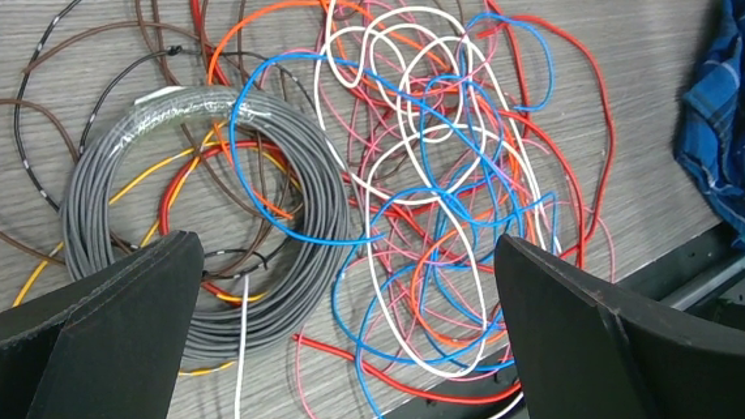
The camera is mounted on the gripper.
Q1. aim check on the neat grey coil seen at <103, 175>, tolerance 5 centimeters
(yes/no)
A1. No

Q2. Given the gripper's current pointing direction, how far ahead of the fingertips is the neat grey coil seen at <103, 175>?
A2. 4.5 centimeters

